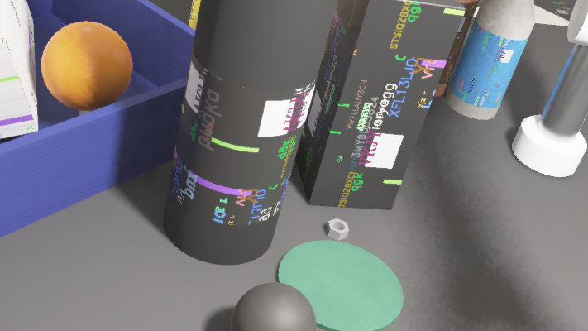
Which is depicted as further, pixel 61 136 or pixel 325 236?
pixel 325 236

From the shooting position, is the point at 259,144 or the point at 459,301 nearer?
the point at 259,144

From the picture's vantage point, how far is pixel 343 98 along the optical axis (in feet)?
2.16

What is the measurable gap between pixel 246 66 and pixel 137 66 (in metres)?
0.31

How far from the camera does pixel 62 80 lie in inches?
26.35

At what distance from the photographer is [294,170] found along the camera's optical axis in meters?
0.76

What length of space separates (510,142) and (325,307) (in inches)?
14.07

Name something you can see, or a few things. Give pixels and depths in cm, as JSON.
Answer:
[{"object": "bottle", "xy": [494, 45], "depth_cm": 85.9}, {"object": "ball", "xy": [273, 325], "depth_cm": 53.3}, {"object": "nut", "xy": [337, 229], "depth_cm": 70.3}, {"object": "box", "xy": [375, 83], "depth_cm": 65.6}]

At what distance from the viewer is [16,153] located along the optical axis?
57.9cm

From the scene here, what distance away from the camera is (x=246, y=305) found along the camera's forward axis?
0.55m

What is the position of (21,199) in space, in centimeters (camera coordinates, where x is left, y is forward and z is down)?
(19.4, 60.6, 2.4)

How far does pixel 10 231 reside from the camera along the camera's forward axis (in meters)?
0.62

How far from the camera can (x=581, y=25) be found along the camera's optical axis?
763mm

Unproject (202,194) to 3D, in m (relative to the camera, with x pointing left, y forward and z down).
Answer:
(0.065, 0.604, 0.021)

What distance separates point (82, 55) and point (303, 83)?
202mm

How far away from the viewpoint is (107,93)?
684 millimetres

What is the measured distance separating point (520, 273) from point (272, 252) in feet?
0.70
